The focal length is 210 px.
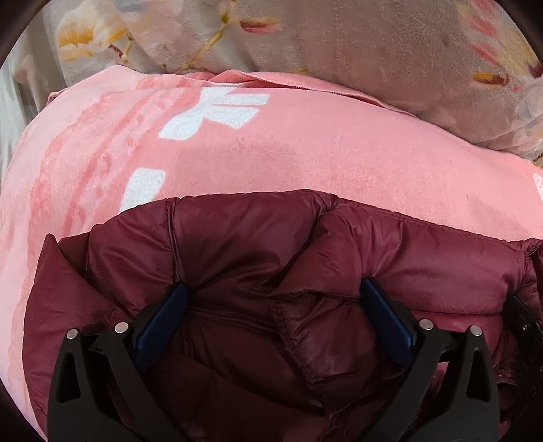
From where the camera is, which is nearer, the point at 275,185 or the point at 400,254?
the point at 400,254

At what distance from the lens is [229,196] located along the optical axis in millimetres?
111

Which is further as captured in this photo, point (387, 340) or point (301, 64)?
point (301, 64)

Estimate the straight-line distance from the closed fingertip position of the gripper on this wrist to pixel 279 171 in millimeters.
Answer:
68

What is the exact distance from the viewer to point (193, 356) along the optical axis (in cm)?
8.4

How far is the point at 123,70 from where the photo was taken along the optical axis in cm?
19.9

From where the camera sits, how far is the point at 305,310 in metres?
0.08

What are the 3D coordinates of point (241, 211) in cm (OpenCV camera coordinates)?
(-1.5, -0.4, 10.4)

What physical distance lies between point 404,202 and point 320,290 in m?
0.09

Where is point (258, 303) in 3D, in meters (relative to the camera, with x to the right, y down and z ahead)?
(-0.006, 0.039, 0.092)

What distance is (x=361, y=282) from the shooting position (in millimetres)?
93

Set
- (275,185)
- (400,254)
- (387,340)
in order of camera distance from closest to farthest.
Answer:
(387,340) → (400,254) → (275,185)

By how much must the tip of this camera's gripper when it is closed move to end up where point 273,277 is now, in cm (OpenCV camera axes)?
(0.1, -0.8, -3.5)

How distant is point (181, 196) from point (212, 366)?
10.9cm

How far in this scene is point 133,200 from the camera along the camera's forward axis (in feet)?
0.45

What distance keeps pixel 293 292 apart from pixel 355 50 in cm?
23.0

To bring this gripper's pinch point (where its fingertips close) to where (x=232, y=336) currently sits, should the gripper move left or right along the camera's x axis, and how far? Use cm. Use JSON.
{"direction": "left", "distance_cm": 1.9}

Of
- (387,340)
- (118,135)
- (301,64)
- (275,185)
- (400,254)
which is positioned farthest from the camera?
(301,64)

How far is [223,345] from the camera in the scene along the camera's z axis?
0.284 feet

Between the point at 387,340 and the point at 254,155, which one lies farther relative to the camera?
the point at 254,155

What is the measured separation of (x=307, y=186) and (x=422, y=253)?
8.2 centimetres

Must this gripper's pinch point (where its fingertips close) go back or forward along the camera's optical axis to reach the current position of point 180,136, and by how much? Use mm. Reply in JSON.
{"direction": "forward", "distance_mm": 33}

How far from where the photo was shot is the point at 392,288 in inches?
3.59

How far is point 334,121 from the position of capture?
0.17m

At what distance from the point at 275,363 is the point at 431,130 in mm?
265

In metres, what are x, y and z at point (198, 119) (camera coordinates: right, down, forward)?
(-0.070, -0.096, 0.173)

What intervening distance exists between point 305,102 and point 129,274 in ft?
0.68
